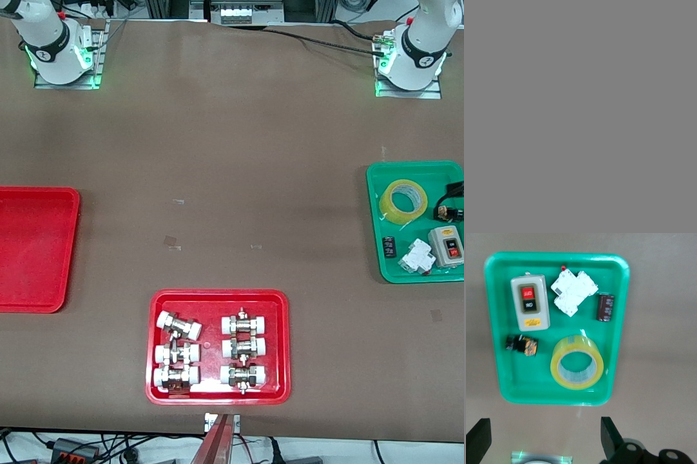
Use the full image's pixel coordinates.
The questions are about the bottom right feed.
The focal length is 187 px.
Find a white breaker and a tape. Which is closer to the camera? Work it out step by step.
White breaker: pixel (571, 292), depth ≈ 33.9 cm
Tape: pixel (576, 362), depth ≈ 44.0 cm
Depths: 33.9 < 44.0
Answer: white breaker
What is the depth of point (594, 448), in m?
0.560
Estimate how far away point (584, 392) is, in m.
0.468
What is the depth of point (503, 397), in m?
0.451
